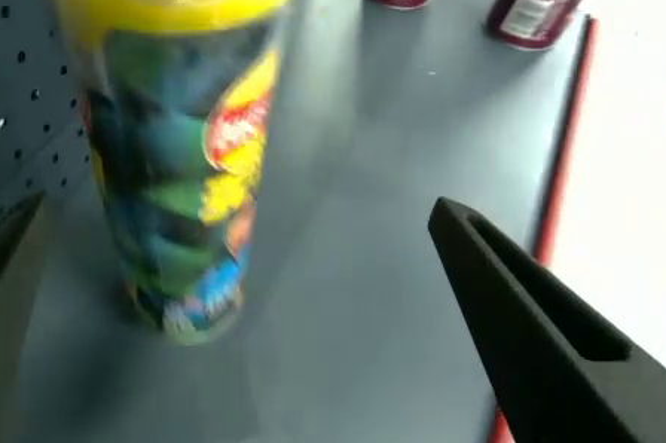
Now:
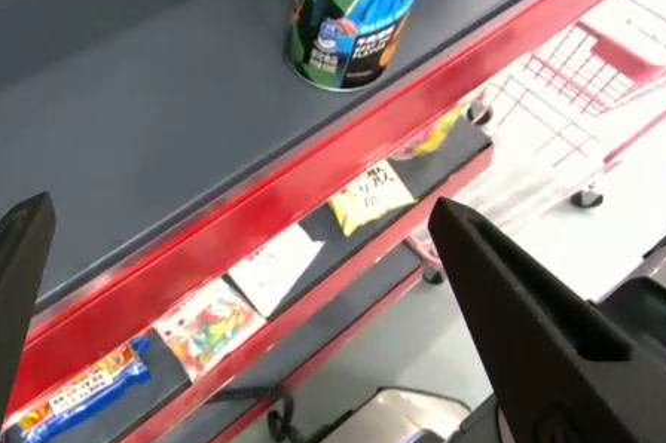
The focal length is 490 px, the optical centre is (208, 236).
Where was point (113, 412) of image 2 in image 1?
out of view
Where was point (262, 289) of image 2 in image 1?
out of view
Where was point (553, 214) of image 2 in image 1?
hidden
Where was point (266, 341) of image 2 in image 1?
out of view
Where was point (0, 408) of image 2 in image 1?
on the gripper
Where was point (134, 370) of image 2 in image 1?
out of view
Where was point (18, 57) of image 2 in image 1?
out of view
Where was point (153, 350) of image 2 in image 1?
out of view
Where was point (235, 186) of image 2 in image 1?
out of view
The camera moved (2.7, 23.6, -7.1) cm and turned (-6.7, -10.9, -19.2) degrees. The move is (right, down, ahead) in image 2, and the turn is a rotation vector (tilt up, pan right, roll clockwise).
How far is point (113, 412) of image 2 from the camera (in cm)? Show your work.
In image 1: out of view, so can't triangulate
Depth by eye ≈ 59.2 cm
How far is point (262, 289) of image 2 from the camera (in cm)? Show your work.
In image 1: out of view, so can't triangulate
Depth by eye ≈ 65.9 cm
